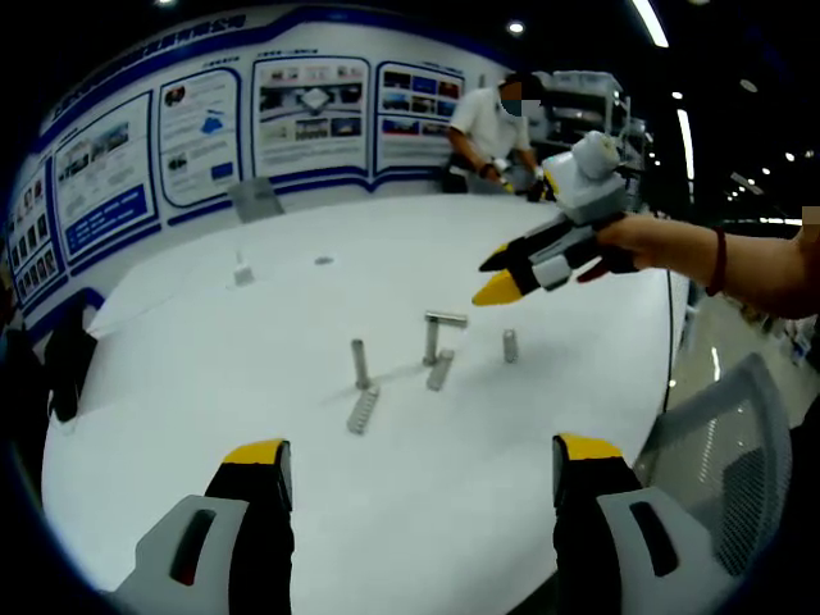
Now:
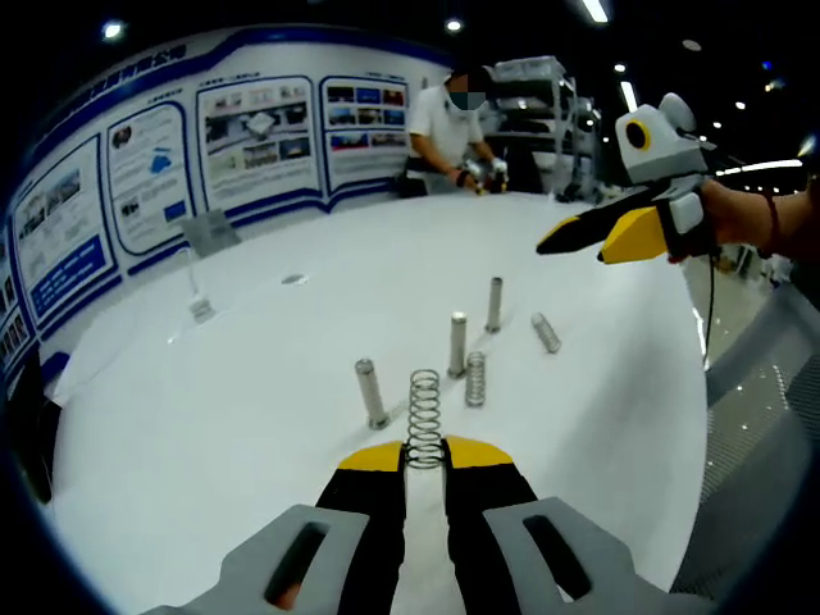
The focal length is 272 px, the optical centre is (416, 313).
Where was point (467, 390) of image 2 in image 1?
[431, 376]
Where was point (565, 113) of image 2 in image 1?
[617, 131]
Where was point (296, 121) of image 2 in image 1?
[350, 100]
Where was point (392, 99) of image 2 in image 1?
[448, 91]
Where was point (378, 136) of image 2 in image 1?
[429, 125]
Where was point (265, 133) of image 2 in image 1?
[319, 109]
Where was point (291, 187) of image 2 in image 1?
[338, 163]
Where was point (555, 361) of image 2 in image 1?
[511, 371]
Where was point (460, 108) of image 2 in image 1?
[510, 113]
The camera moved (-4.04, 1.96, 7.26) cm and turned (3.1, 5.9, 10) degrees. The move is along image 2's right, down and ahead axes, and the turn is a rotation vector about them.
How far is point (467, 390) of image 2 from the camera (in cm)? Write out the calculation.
In image 1: (431, 376)
Lens distortion: small
With the camera's turn undone = (431, 376) rotated by (-3.1, -5.9, -10) degrees = (415, 390)
Shift in x = 415 - 467 = -52 px
Pixels from centre = 415 - 416 = -1 px
Depth = (focal length * move right - pixels from centre * move ahead) / shift = (272 * (-4.04) - (-1) * 7.26) / (-52) = (-1098.88 - (-7.26)) / (-52) = -1091.62 / (-52) = 21.0 cm
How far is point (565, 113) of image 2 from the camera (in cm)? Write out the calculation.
In image 1: (617, 131)
Lens distortion: too large to triangulate
Depth by eye: about 214.1 cm
